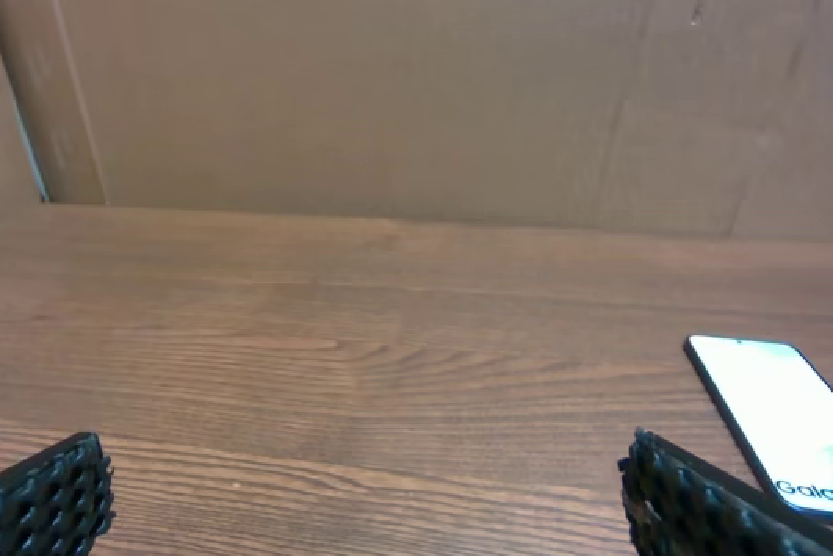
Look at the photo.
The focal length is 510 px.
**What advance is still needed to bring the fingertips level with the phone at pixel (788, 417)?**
17.8 centimetres from the fingertips.

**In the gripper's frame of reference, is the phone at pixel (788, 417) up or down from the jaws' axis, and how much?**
The gripper should go 14.4 centimetres down.

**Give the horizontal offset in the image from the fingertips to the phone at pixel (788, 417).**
Just about 27.5 centimetres to the right.

